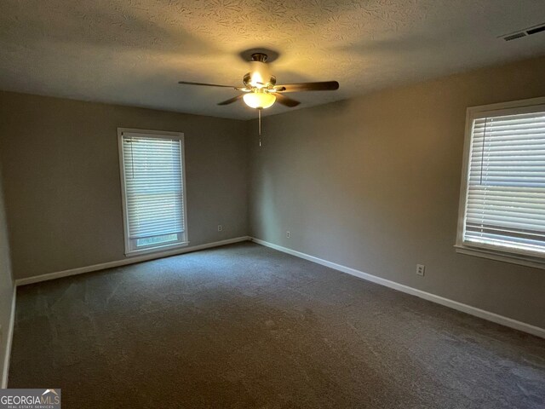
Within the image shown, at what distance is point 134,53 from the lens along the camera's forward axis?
2268mm

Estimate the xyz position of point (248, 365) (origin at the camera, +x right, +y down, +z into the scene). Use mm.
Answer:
(-186, 1229, 2160)

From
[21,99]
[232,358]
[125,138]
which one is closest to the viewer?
[232,358]

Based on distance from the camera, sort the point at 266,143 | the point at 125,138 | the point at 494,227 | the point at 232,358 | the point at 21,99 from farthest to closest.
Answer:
the point at 266,143
the point at 125,138
the point at 21,99
the point at 494,227
the point at 232,358

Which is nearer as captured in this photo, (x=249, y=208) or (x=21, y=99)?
(x=21, y=99)

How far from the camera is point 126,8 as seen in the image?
1.64 m

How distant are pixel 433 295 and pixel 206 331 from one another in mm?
2475

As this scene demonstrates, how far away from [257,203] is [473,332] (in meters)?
3.83

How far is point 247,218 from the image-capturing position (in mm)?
5812

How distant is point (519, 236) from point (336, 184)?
6.75 feet

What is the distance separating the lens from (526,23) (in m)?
1.83

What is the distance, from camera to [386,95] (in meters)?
3.37

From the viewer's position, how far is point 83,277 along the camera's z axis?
3.88 metres

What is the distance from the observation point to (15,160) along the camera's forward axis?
3.45 m

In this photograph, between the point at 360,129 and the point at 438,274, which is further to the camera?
the point at 360,129

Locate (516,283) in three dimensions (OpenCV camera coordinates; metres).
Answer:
(2.23, 0.72, 2.58)

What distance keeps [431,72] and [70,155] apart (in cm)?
445

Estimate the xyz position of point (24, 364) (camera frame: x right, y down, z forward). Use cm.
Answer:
(-189, 122, 215)

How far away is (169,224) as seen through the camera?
4.79 meters

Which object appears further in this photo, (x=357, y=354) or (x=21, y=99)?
(x=21, y=99)

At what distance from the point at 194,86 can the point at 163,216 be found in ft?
7.75

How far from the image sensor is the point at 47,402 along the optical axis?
178cm

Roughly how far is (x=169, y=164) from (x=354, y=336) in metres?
3.75
